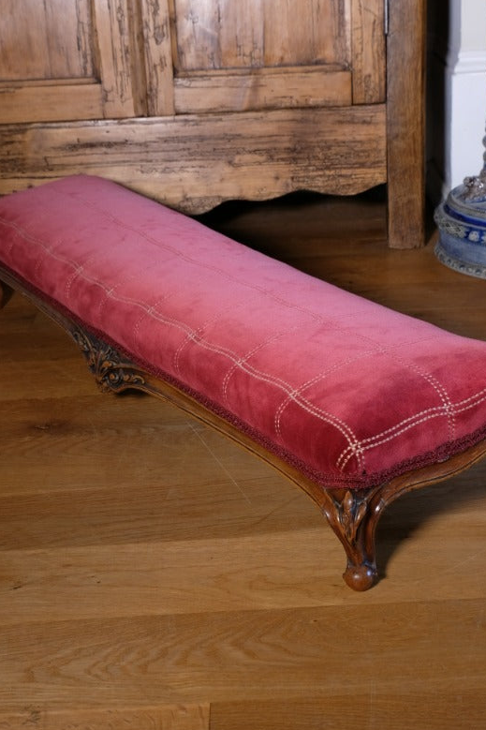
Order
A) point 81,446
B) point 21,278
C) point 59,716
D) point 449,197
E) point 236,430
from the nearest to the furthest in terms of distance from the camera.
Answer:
point 59,716 → point 236,430 → point 81,446 → point 21,278 → point 449,197

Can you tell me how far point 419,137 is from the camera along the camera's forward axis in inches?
123

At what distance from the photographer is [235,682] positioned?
1475 mm

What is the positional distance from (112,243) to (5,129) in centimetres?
93

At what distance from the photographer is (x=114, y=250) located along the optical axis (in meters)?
2.32

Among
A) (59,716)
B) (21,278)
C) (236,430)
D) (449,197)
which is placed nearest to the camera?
(59,716)

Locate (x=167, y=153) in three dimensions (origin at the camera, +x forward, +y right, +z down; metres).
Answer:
(3.15, -0.20, -0.57)

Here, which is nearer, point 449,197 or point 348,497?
point 348,497

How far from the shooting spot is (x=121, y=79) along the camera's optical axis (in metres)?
3.08

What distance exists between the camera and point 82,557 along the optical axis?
5.89 feet

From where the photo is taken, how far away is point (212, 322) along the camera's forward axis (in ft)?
6.26

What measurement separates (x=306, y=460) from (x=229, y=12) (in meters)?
1.79

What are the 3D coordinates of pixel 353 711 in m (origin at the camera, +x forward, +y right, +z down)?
(1.40, 0.14, 0.43)

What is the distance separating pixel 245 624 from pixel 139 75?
1880mm

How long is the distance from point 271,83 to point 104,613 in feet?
6.05

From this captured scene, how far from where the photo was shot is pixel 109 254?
7.57 ft

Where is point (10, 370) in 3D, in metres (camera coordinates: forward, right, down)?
(2.56, -0.51, 0.01)

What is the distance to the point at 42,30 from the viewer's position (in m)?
3.07

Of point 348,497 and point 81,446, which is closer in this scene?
point 348,497

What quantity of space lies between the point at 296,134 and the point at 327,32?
27 centimetres

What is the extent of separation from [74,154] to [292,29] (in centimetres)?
66

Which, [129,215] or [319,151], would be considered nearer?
[129,215]

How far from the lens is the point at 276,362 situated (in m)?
1.72
